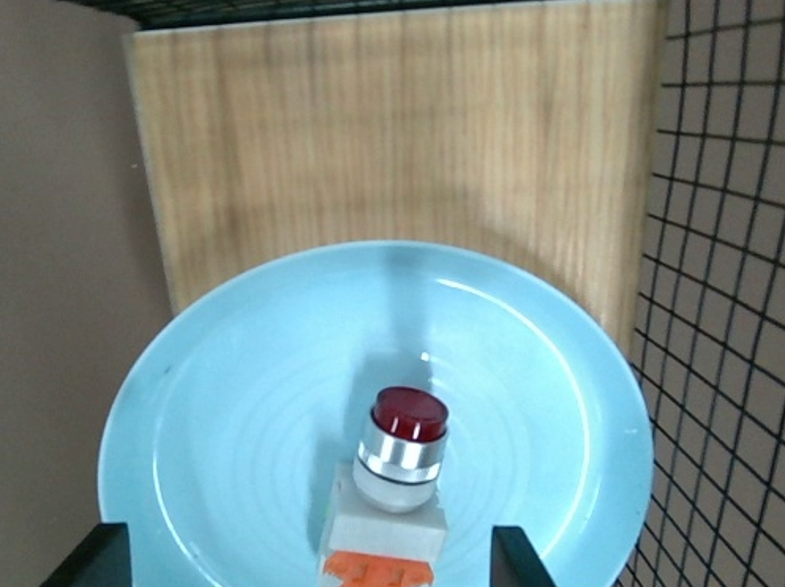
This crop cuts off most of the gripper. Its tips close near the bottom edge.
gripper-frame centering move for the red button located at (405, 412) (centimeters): right 2.8; up 3.4
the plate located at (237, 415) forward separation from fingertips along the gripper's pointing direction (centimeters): 5.0
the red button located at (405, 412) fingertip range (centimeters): 5.2
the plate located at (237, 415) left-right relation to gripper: left
